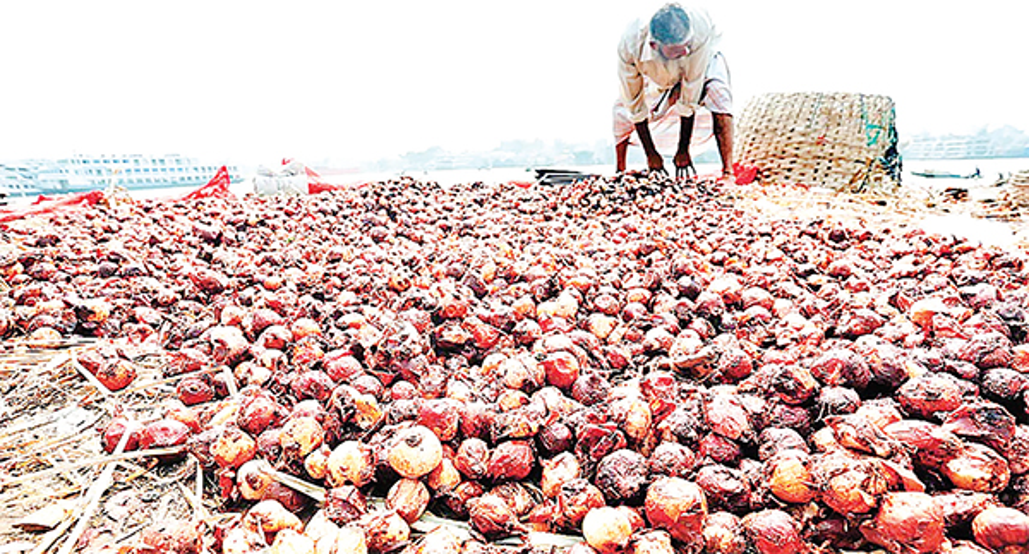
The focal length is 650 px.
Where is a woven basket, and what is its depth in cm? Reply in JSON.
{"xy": [822, 141], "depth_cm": 409.2}
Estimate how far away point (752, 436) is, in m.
1.315
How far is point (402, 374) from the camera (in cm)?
146.8
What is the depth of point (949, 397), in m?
1.320
